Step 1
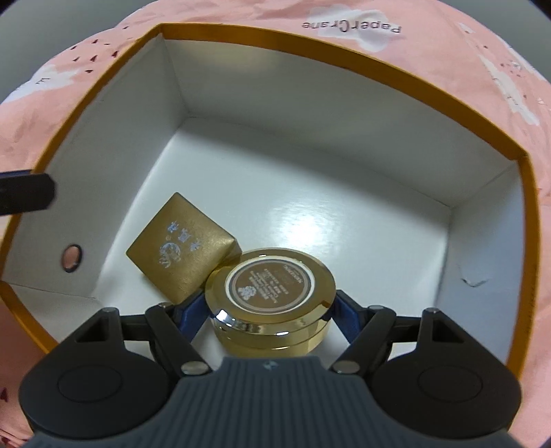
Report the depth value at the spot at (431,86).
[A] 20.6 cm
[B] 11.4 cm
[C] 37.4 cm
[B]
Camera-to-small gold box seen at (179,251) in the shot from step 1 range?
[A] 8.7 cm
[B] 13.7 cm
[B]
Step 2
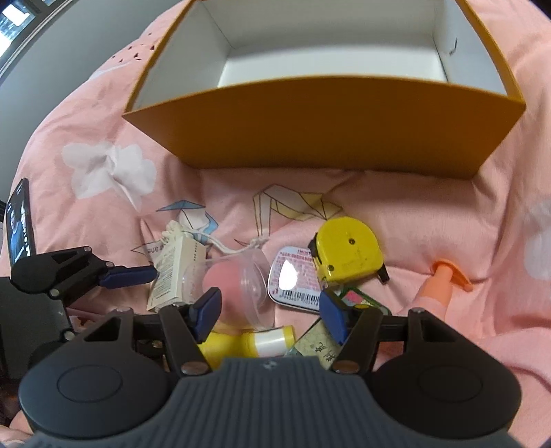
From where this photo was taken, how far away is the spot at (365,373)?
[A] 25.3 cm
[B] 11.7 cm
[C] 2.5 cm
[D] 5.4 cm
[D]
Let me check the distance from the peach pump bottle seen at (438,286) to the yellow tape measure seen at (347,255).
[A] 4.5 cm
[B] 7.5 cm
[B]
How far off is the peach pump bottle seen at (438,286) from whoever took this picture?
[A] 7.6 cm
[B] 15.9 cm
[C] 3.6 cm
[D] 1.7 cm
[B]
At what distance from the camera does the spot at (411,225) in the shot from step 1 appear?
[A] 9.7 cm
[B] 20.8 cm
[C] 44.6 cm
[B]
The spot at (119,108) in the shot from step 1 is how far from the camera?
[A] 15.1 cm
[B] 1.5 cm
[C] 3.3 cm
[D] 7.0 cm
[A]
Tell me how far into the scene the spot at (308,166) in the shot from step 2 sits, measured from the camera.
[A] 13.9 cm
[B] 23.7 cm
[B]
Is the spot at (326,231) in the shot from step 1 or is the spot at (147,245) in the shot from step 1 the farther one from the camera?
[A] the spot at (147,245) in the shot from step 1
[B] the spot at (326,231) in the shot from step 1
[B]
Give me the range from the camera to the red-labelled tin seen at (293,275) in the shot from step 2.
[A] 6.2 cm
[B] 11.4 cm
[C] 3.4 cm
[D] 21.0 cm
[D]
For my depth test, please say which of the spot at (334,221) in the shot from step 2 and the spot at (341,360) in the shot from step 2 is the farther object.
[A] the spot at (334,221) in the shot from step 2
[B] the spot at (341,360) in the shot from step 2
[A]
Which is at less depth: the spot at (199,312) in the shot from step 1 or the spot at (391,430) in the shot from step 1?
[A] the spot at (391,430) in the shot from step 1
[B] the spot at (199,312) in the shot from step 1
[A]
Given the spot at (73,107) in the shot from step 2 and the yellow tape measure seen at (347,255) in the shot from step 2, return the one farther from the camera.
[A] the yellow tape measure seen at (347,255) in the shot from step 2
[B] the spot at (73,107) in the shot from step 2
[B]
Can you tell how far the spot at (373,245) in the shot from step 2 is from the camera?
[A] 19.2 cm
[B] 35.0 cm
[A]
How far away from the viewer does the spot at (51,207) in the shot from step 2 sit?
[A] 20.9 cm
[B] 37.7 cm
[A]
